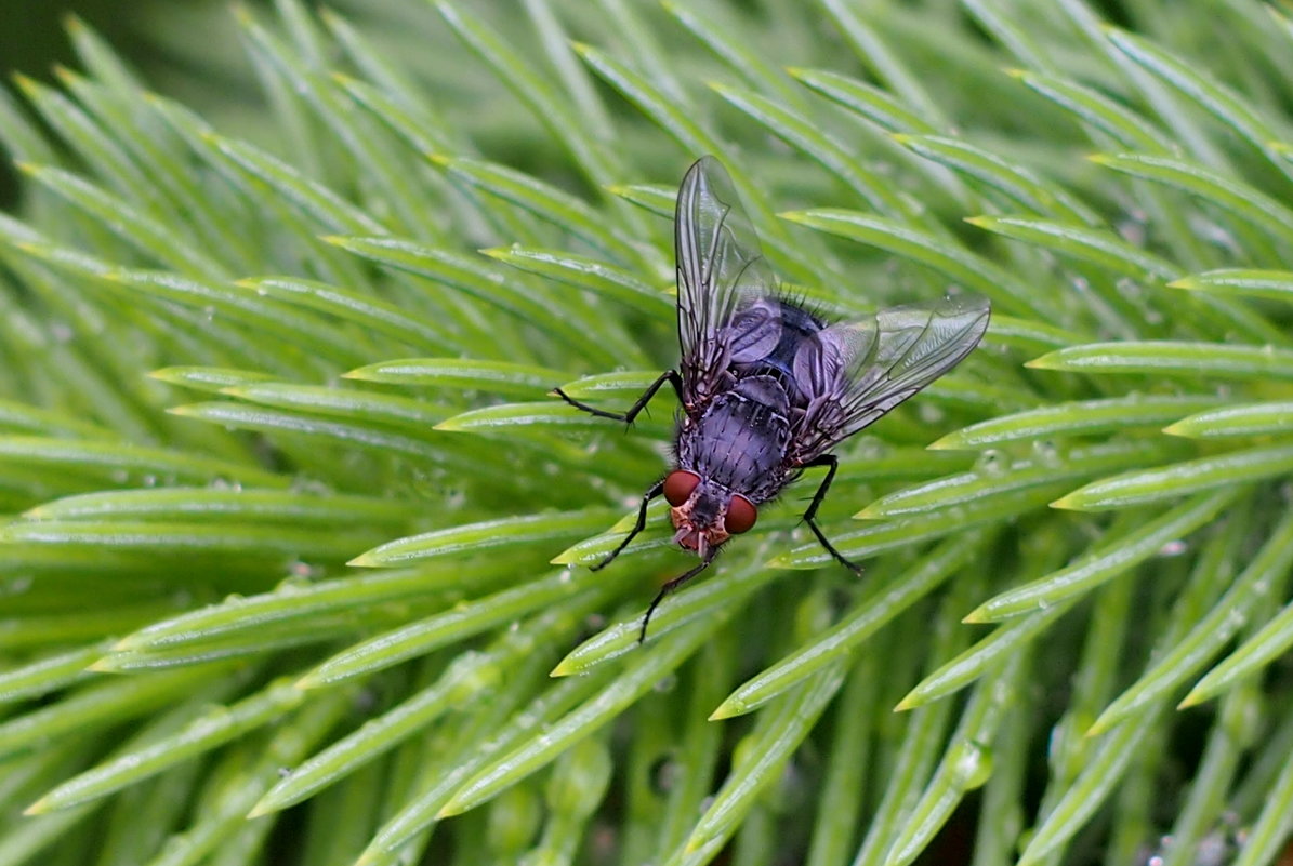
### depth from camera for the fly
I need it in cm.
7.4 centimeters.

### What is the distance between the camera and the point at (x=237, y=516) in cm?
6.2 centimeters.

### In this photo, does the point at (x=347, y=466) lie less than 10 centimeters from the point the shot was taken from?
Yes.

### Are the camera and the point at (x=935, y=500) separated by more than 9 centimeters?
No.

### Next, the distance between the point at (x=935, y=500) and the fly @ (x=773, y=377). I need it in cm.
1.4 centimeters.

